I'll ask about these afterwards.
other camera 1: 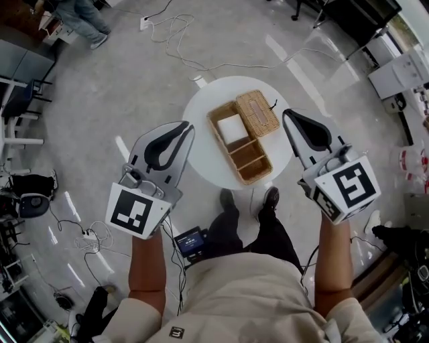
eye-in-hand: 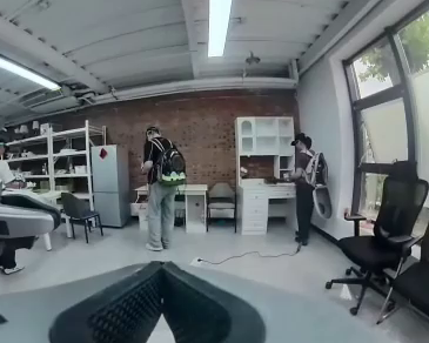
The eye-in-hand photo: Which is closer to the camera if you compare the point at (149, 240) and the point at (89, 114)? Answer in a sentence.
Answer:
That would be the point at (149, 240).
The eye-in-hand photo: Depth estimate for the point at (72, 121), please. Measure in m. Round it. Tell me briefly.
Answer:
Roughly 3.2 m.
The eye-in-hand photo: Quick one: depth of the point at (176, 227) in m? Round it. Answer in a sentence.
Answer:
The depth is 3.1 m.
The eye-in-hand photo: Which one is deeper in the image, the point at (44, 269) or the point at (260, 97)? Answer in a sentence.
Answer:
The point at (260, 97) is further.
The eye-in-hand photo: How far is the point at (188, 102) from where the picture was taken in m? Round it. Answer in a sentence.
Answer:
Its depth is about 3.4 m.
